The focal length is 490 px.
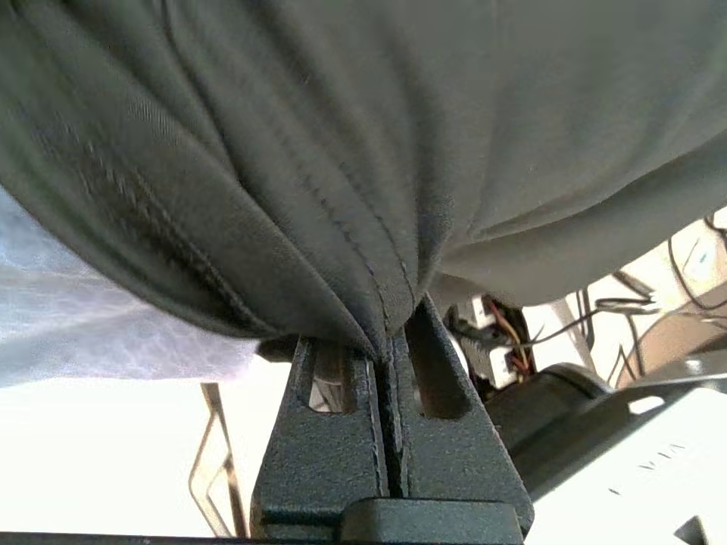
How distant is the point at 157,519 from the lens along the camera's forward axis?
743 mm

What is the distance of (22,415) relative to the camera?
2.059ft

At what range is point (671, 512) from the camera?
31.8 cm

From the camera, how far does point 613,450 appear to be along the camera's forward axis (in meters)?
0.32

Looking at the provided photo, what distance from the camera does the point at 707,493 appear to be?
325mm

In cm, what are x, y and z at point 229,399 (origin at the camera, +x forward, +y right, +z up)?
(51.2, -14.3, -13.4)

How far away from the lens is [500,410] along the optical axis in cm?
42.7

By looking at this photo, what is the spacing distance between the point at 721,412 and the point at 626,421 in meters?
0.06

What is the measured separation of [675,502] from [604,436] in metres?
0.05

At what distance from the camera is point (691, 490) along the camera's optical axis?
324mm

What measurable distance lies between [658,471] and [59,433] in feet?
2.30

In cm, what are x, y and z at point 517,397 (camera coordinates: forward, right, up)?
(43.4, 13.0, -10.7)

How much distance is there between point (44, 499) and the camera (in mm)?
663
